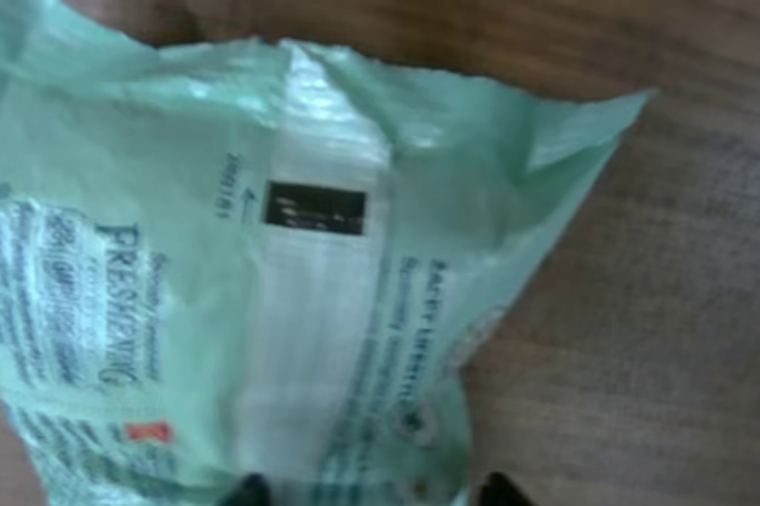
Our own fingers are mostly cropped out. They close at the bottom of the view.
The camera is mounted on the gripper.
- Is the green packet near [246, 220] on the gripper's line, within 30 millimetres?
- No
